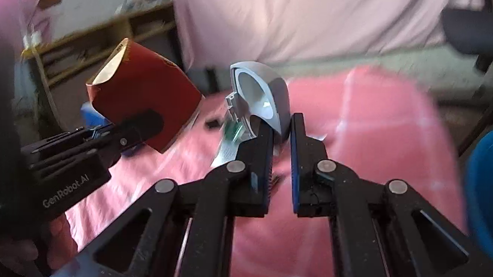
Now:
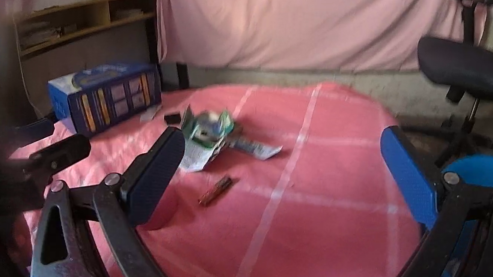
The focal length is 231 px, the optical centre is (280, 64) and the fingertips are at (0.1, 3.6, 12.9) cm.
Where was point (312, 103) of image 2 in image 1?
[347, 90]
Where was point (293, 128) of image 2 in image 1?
[334, 116]
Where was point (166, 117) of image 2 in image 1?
[208, 123]
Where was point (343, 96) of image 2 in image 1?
[376, 80]
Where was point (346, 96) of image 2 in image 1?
[379, 79]
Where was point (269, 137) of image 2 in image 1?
[312, 128]
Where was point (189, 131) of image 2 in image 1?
[231, 134]
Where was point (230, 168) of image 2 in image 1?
[278, 163]
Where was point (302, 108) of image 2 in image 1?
[338, 95]
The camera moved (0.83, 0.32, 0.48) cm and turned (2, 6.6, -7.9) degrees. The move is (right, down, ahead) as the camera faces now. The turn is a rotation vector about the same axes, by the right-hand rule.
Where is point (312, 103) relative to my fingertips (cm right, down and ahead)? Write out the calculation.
Match in image 1: (347, 90)
Lens distortion: small
With the camera's turn undone = (347, 90) rotated by (-2, -6.6, 7.9) degrees = (315, 104)
Parallax in x = 315 − 312 = 3 px, too small to triangulate
Depth ≈ 34.0 cm
Right of the camera = (x − centre x) × depth / focal length = (312 − 280) × 34.0 / 231 = 4.7 cm
Down from the camera = (y − centre y) × depth / focal length = (103 − 64) × 34.0 / 231 = 5.7 cm
From the fingertips = (right, down, depth) − fingertips = (4.7, 5.7, 34.0) − (0.1, 3.6, 12.9) = (4.6, 2.1, 21.1) cm
Between the fingers? no
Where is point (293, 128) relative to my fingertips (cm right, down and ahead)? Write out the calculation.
Match in image 1: (334, 116)
Lens distortion: small
With the camera's turn undone = (334, 116) rotated by (-2, -6.6, 7.9) degrees = (299, 129)
Parallax in x = 299 − 293 = 6 px, too small to triangulate
Depth ≈ 29.7 cm
Right of the camera ≈ 1.7 cm
Down from the camera ≈ 8.5 cm
From the fingertips = (right, down, depth) − fingertips = (1.7, 8.5, 29.7) − (0.1, 3.6, 12.9) = (1.6, 4.9, 16.8) cm
Between the fingers? no
